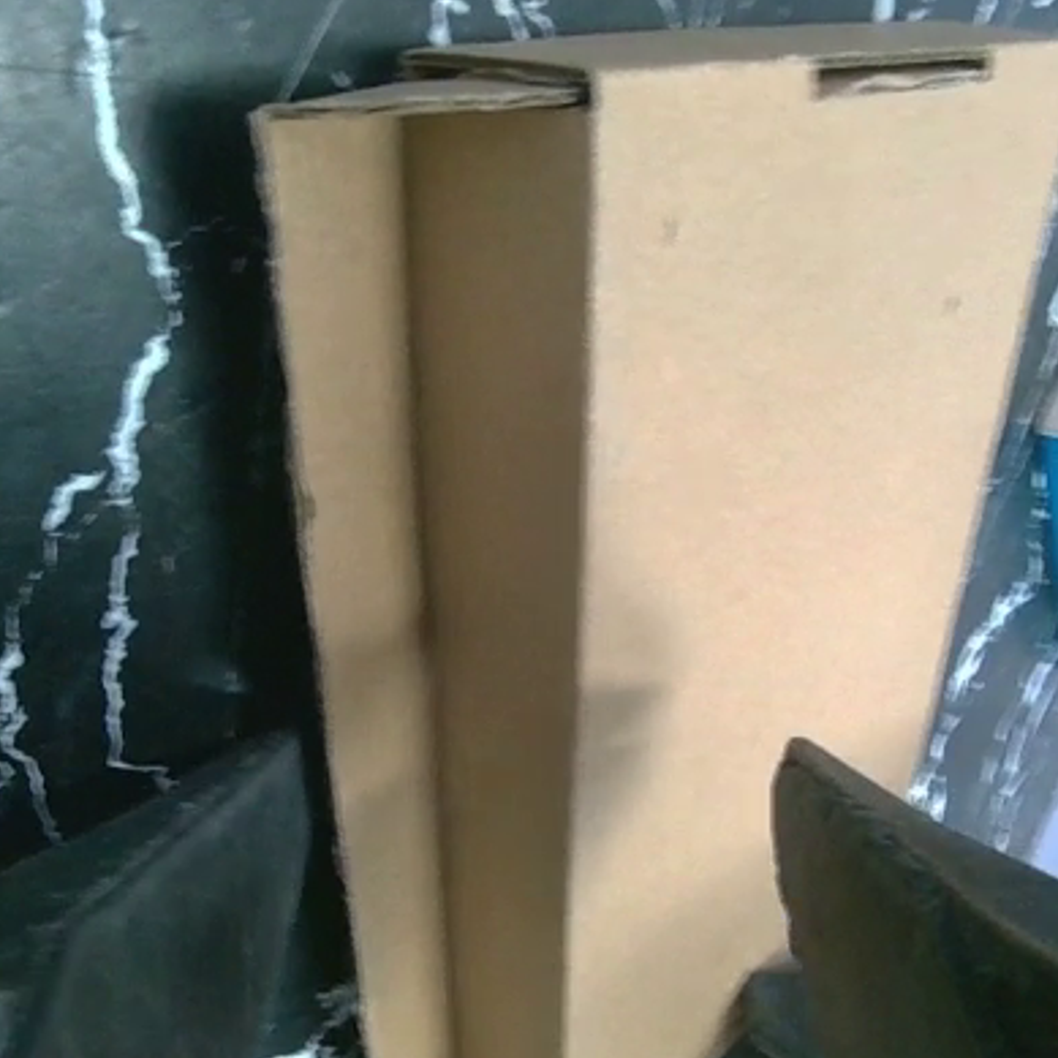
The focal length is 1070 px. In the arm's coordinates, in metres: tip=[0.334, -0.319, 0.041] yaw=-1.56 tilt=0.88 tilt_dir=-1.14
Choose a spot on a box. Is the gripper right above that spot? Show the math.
Box: at (651, 314)
Where the gripper would land: (530, 757)
Gap right in the picture ≈ 0.013 m
Gap up in the picture ≈ 0.061 m
Picture right, in the arm's axes = (cos(yaw), sin(yaw)) = (cos(-1.56), sin(-1.56)) = (0.011, -1.000)
Picture up, in the arm's axes = (-sin(yaw), cos(yaw)) = (1.000, 0.011)
Move = gap right · picture right + gap up · picture up = 0.013 · (0.011, -1.000) + 0.061 · (1.000, 0.011) = (0.061, -0.012) m
Goal = tip + move = (0.334, -0.319) + (0.061, -0.012) = (0.395, -0.331) m
Distance to move = √(0.061² + (-0.012)²) = 0.062 m
Lined up (within 0.02 m)? 0.062 ≥ 0.02, so no
